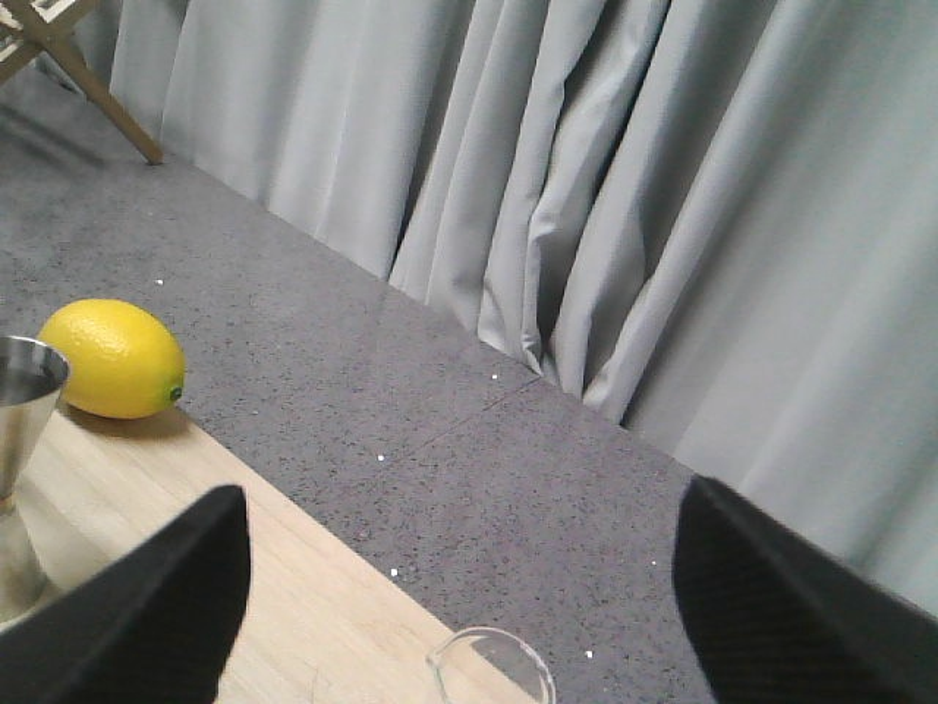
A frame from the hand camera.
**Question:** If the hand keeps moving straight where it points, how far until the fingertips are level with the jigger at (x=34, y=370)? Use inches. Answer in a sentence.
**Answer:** The axial distance from the jaws to the jigger at (x=34, y=370) is 6.4 inches.

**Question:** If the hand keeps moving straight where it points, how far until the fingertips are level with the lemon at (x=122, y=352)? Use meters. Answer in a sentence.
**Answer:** The forward distance from the fingertips along the approach axis to the lemon at (x=122, y=352) is 0.275 meters.

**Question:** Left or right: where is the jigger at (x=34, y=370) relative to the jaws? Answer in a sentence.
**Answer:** Compared with the jaws, the jigger at (x=34, y=370) is off to the left.

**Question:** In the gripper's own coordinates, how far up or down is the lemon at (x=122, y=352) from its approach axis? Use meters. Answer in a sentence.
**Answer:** The TCP, moving up or down in the gripper's frame to center on the lemon at (x=122, y=352), needs to go 0.078 meters down.

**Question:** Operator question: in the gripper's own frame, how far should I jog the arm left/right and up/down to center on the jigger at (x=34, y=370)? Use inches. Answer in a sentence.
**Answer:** Aligning the claw with the jigger at (x=34, y=370) in the end effector's frame takes 6.7 inches left and 1.6 inches down.

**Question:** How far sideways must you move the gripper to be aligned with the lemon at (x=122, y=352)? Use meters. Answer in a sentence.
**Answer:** The arm's lateral step to align the jaws with the lemon at (x=122, y=352) is 0.191 meters left.

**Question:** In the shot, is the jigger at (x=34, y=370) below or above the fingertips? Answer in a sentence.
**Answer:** The jigger at (x=34, y=370) appears above the fingertips in the shot.

